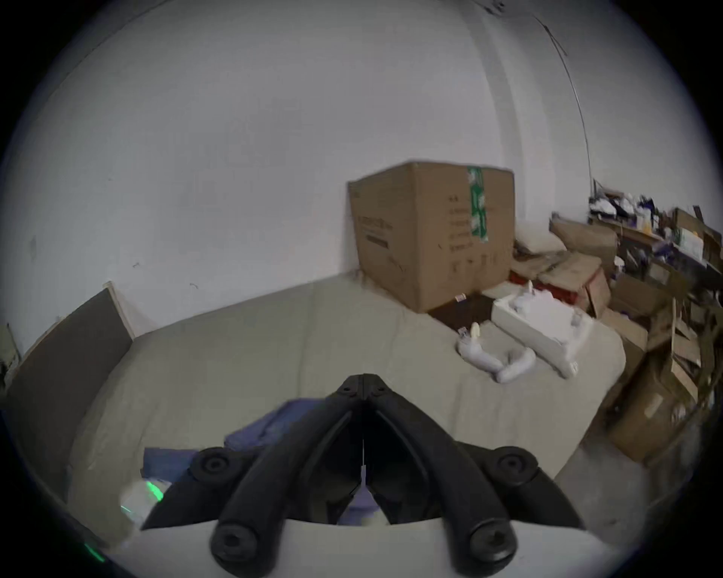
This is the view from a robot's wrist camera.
**Question:** What distance separates point (275,122) from the camera?
A: 37.0 centimetres
B: 17.4 centimetres
C: 168.1 centimetres
D: 78.9 centimetres
**Answer:** D

**Question:** depth check: point (238,255) vs point (424,352), which is farther
A: point (238,255)
B: point (424,352)
**Answer:** A

**Question:** What is the depth value of point (499,139)?
A: 126.2 centimetres
B: 73.2 centimetres
C: 42.5 centimetres
D: 217.4 centimetres
**Answer:** A

**Question:** How much distance separates the camera from point (239,122)?
A: 15.1 centimetres
B: 33.0 centimetres
C: 6.9 centimetres
D: 72.0 centimetres
**Answer:** D

